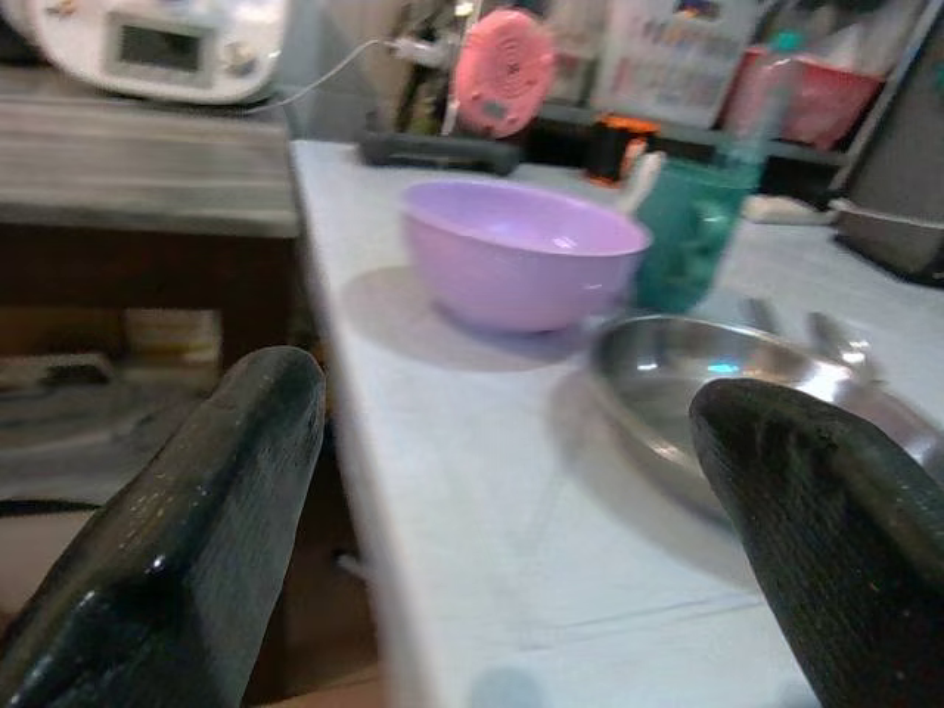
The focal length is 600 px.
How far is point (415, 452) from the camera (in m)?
0.240
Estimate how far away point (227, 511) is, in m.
0.063
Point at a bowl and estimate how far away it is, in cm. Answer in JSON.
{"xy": [512, 257], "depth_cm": 28.3}
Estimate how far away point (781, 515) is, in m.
0.078
